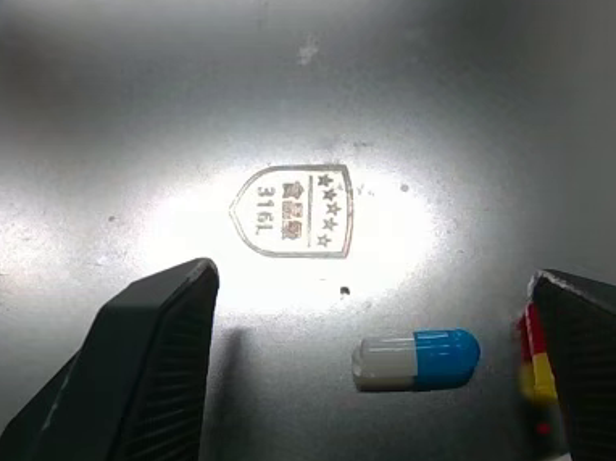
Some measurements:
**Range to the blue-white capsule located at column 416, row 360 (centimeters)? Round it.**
Approximately 11 cm.

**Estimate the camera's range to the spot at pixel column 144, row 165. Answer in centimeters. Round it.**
Approximately 13 cm.

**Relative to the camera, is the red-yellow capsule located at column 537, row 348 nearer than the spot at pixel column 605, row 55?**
Yep.

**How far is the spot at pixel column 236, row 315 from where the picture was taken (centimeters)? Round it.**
Approximately 12 cm.

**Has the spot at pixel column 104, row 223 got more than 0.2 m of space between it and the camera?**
Nope.

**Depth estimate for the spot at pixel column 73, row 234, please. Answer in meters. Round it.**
Approximately 0.13 m.

